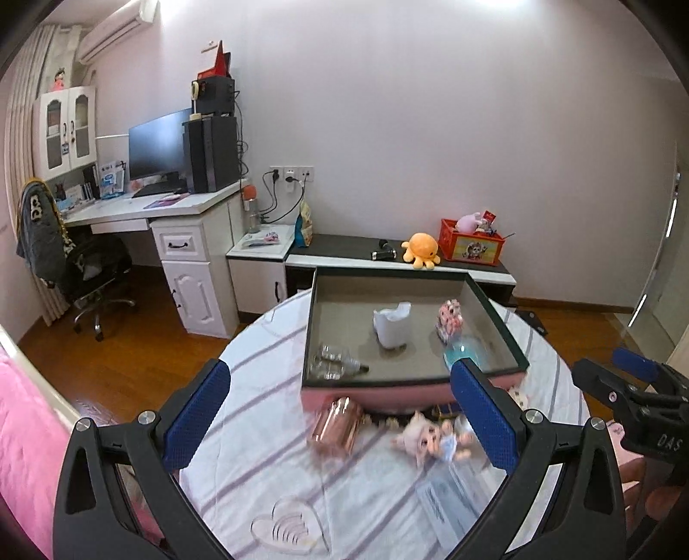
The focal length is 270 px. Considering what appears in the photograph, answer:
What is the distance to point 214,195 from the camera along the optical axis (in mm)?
1036

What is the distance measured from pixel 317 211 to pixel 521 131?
131.5 cm

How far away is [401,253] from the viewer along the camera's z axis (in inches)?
51.55

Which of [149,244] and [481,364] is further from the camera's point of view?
[149,244]

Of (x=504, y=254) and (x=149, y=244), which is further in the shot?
(x=149, y=244)

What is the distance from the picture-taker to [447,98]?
105.2 centimetres

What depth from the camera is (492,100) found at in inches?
39.50

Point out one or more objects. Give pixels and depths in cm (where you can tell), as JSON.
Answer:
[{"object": "low cabinet", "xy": [337, 247], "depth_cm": 135.5}, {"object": "rose-gold bottle", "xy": [338, 425], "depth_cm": 22.8}, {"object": "red crate", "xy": [472, 246], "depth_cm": 124.3}, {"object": "chair", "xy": [76, 253]}, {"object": "small doll", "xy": [430, 440], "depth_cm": 21.7}, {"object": "clear glass bottle", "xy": [335, 361]}]

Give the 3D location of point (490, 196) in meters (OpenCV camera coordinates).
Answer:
(0.887, -0.507, 1.299)

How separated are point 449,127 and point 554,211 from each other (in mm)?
912

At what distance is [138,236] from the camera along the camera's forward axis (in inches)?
63.85

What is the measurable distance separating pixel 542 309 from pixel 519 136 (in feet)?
4.254

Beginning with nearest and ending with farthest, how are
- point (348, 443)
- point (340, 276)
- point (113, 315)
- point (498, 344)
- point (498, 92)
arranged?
point (348, 443)
point (498, 344)
point (340, 276)
point (498, 92)
point (113, 315)

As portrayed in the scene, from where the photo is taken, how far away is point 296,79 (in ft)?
3.499

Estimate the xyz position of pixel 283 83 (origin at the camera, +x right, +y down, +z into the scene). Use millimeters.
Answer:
(-288, -1049, 1079)

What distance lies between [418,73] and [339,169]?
701mm

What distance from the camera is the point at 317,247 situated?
1.358m

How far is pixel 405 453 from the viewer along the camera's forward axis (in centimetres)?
23.1
